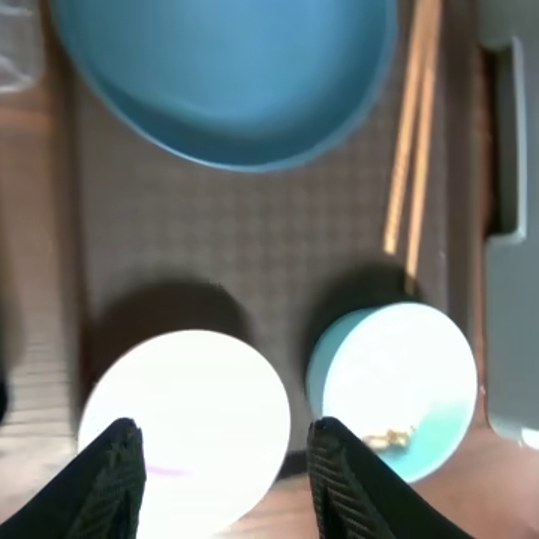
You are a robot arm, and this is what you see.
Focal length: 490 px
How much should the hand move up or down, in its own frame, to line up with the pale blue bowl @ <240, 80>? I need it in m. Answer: up by 0.044
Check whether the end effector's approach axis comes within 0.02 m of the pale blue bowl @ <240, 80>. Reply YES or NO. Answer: NO
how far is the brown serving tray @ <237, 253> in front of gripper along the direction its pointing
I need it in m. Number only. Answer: 0.226
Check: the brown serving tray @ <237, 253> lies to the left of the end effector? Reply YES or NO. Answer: NO
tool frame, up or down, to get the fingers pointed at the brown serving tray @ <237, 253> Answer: down
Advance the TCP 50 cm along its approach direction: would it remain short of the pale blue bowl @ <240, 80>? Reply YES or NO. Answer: NO
